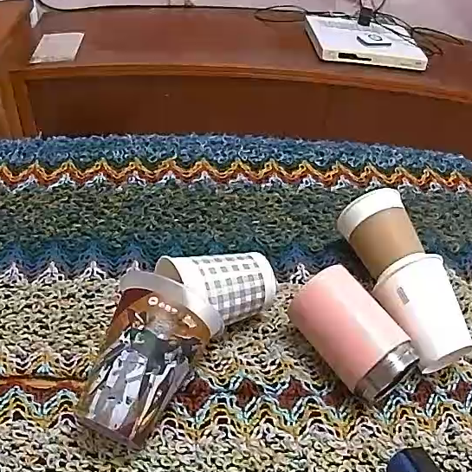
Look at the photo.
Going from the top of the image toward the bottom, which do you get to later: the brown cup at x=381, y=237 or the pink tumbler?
the pink tumbler
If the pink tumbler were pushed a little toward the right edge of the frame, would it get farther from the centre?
yes
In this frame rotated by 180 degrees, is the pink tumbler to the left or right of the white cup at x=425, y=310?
right
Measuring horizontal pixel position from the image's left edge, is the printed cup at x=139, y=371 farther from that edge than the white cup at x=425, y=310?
no
